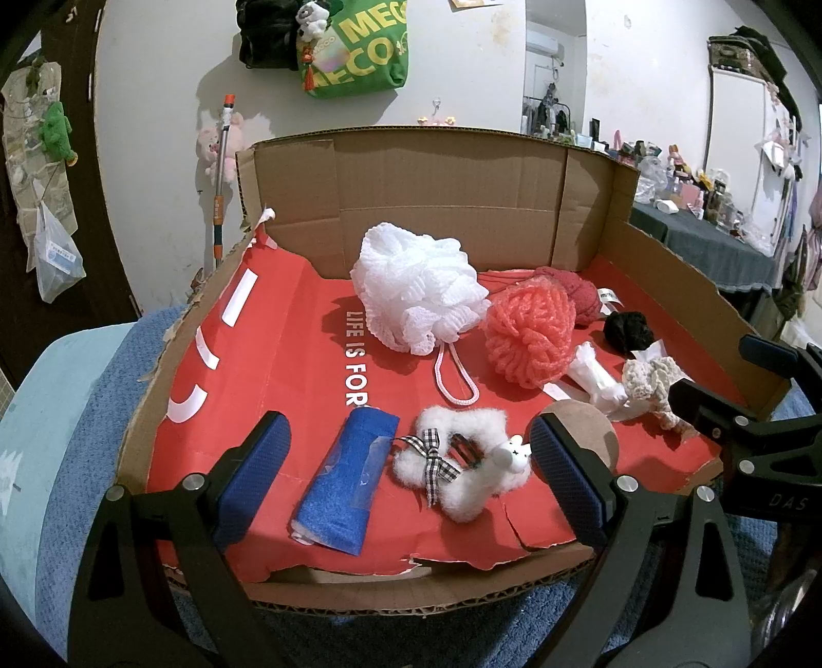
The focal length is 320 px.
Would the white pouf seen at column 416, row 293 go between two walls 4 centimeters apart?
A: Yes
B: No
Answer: B: No
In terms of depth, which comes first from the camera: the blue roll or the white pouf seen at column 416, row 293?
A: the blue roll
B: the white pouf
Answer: A: the blue roll
